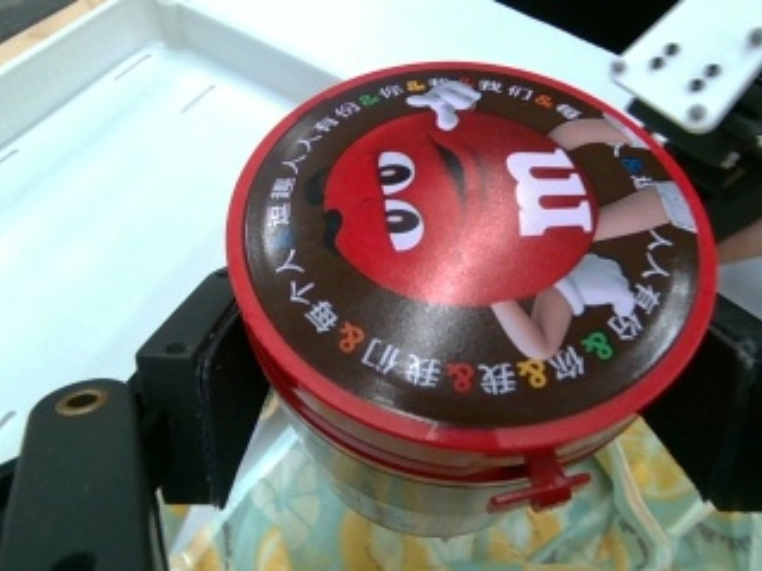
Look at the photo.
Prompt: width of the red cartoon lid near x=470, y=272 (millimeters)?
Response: 66 millimeters.

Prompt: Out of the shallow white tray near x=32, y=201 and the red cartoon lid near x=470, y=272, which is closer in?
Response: The red cartoon lid.

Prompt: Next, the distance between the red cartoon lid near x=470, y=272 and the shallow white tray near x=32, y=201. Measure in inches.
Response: 12.4 inches.

